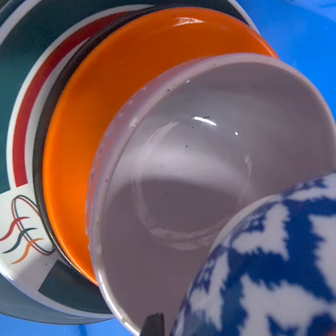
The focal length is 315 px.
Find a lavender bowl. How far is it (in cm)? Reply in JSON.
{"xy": [207, 159], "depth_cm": 15.6}
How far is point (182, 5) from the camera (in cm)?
16.2
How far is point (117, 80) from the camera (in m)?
0.139
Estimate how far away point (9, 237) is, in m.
0.147
